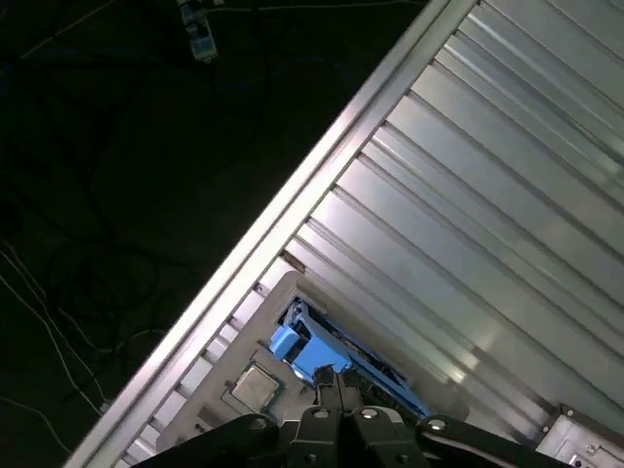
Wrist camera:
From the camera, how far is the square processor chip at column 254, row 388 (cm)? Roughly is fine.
about 34 centimeters
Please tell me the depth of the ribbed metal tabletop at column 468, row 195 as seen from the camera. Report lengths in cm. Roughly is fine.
about 38 centimeters
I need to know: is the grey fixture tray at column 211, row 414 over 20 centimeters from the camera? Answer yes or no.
yes
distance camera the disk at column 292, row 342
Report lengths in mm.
about 205 millimeters
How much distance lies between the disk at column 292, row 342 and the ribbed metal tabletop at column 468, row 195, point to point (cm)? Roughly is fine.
about 26 centimeters
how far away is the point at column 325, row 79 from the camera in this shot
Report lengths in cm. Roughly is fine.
about 121 centimeters
